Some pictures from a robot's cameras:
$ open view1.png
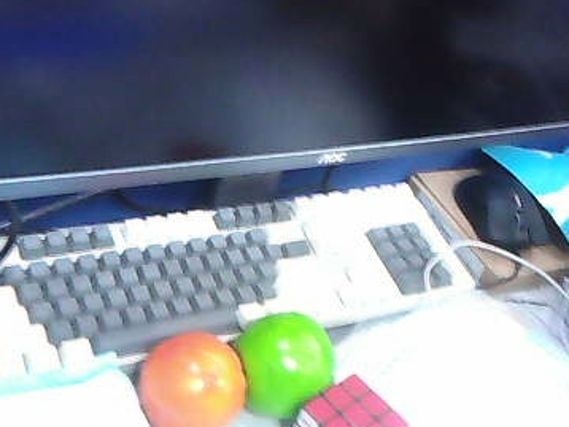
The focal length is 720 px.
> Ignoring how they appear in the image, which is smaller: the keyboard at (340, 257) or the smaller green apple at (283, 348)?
smaller green apple
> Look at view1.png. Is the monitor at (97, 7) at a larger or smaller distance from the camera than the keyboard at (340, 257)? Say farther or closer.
closer
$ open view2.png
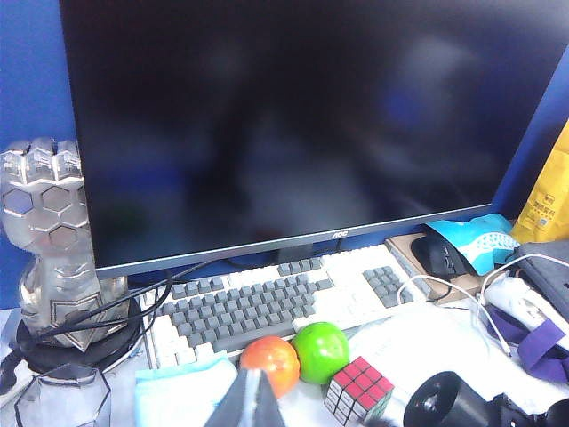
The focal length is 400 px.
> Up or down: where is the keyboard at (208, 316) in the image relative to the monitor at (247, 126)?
down
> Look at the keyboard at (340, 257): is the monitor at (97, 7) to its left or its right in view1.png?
left
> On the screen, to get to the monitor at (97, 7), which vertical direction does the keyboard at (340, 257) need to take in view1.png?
up
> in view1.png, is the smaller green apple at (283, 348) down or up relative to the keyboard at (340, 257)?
down
